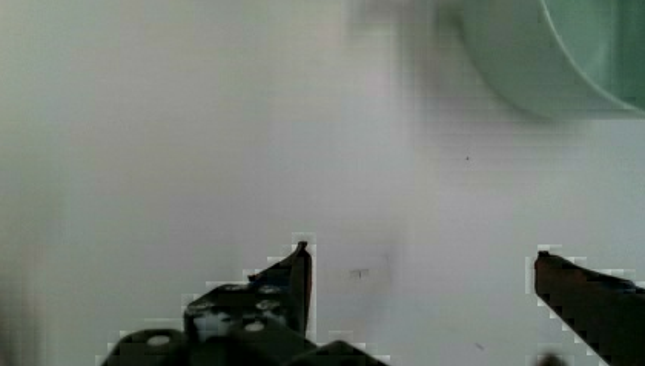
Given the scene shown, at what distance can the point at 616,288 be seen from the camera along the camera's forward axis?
12.8 cm

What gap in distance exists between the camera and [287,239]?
236 millimetres

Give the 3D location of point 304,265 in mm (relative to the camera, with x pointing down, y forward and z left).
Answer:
(25, 145, 5)

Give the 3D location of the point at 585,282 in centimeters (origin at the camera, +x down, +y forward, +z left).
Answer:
(2.9, 13.9, -7.8)

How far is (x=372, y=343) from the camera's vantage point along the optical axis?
0.768 ft

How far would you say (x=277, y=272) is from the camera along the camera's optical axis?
0.14 meters

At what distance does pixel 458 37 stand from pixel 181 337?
198 mm

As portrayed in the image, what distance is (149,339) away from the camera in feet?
0.32

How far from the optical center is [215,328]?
0.10m

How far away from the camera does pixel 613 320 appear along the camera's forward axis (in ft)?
0.41

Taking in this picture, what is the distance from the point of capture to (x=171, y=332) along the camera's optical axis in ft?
0.32

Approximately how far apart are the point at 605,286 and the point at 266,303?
93mm

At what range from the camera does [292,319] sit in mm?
114

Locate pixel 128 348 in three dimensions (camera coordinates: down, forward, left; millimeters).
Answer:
(33, 95, 39)
